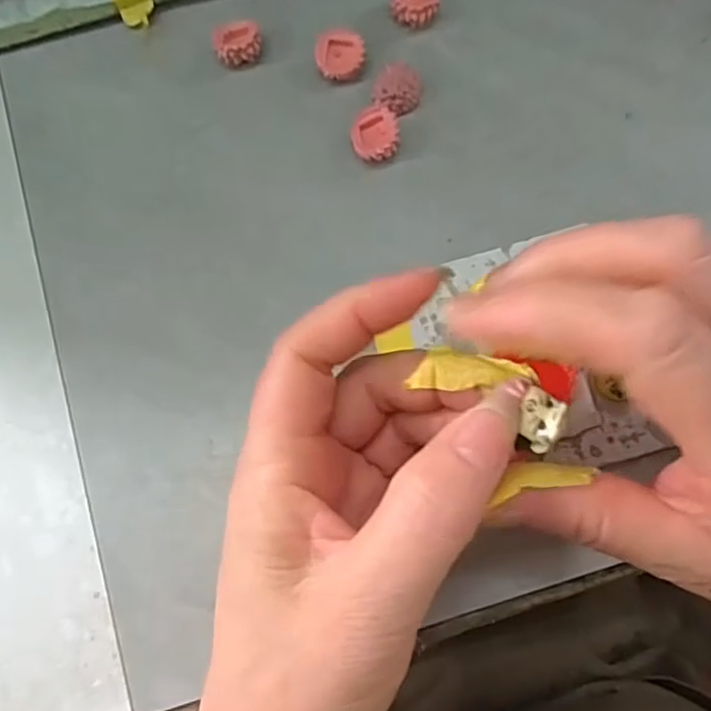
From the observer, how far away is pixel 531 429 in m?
0.16

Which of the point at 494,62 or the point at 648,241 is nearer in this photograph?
the point at 648,241

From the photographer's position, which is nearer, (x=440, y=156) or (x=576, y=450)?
(x=576, y=450)

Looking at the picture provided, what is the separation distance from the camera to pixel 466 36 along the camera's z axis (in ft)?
0.89

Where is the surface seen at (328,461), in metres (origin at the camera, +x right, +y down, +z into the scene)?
(-0.008, 0.030, 0.177)

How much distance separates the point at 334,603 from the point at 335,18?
0.24 m

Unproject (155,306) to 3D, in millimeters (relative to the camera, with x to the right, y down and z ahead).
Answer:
(-79, -19, 248)

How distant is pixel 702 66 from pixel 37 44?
0.28 meters

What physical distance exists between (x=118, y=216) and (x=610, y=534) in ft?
0.71

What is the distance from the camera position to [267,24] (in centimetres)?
27.8

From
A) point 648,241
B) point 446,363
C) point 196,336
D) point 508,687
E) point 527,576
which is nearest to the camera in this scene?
point 648,241

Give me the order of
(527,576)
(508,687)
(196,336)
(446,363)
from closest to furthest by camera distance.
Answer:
1. (446,363)
2. (527,576)
3. (196,336)
4. (508,687)

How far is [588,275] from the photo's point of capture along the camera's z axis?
0.15 m

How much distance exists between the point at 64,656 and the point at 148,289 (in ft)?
0.45

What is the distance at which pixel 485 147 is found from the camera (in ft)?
0.84

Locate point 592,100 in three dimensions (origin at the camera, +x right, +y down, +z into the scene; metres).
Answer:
(0.095, -0.102, 0.259)

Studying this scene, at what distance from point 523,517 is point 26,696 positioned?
0.608 ft

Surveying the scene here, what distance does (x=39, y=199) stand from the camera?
0.27 metres

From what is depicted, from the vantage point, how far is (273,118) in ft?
0.88

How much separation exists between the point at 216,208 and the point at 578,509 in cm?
18.0

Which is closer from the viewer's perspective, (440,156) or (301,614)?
(301,614)

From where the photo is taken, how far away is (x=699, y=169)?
248 mm

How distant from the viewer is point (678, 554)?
6.28 inches
